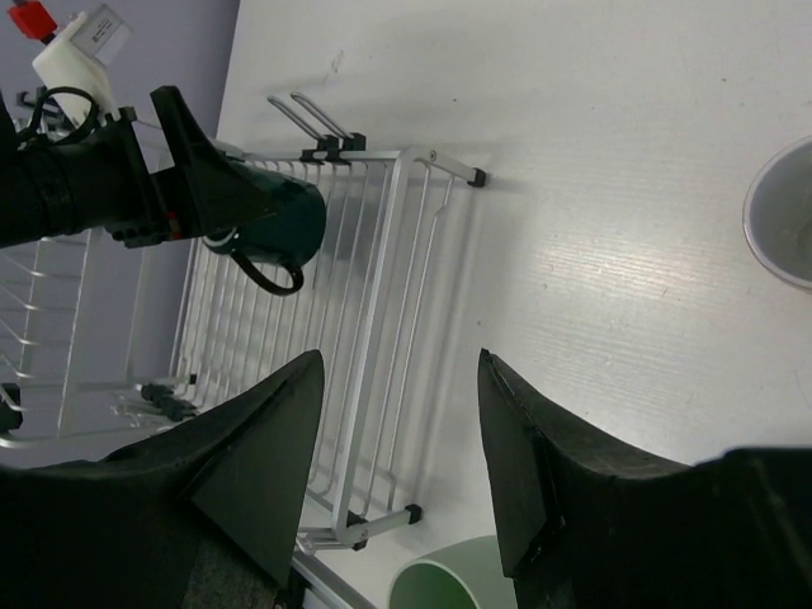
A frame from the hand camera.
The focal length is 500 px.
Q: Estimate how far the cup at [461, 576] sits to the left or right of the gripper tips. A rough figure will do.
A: Right: 3 cm.
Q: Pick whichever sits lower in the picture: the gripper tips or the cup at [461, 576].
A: The cup at [461, 576].
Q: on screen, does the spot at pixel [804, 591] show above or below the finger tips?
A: Below.
